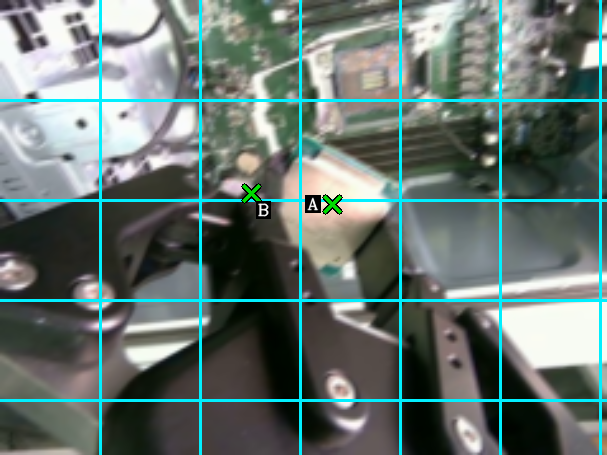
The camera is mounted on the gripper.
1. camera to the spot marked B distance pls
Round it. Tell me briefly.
The distance between the lens and the spot marked B is 12cm.
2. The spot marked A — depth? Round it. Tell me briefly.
Along the camera's viewing axis, the spot marked A is 15cm out.
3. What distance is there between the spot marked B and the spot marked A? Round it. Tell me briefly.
Going straight from the spot marked B to the spot marked A covers 4cm.
